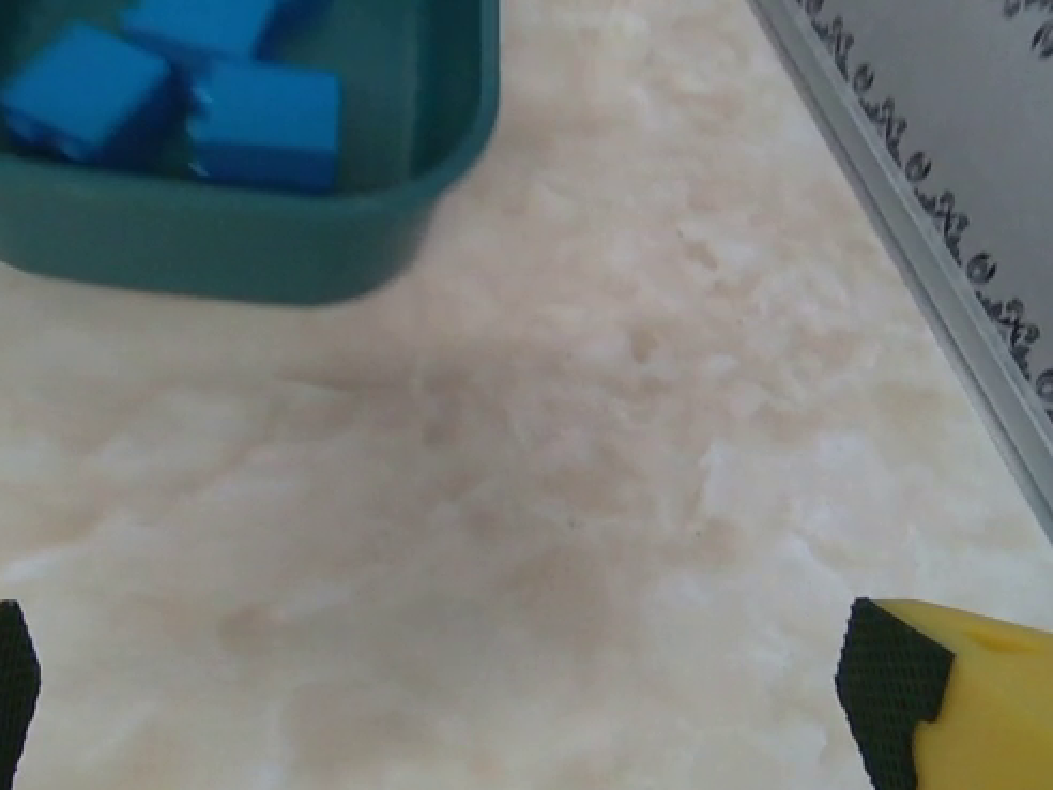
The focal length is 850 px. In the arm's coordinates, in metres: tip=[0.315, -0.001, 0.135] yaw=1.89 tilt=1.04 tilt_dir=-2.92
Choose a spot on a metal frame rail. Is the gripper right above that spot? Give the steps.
Metal frame rail: at (865, 168)
Going straight down, the gripper lands at: (353, 764)
Error right in the picture ≈ 0.218 m
Error up in the picture ≈ 0.239 m
Picture right, in the arm's axes = (cos(yaw), sin(yaw)) = (cos(1.89), sin(1.89)) = (-0.314, 0.949)
Picture up, in the arm's axes = (-sin(yaw), cos(yaw)) = (-0.949, -0.314)
Move = error right × picture right + error up × picture up = 0.218 × (-0.314, 0.949) + 0.239 × (-0.949, -0.314) = (-0.295, 0.132) m
New position = tip + move = (0.315, -0.001) + (-0.295, 0.132) = (0.020, 0.131) m
Distance to move = √((-0.295)² + 0.132²) = 0.323 m
Lined up (within 0.02 m)? 0.323 ≥ 0.02, so no
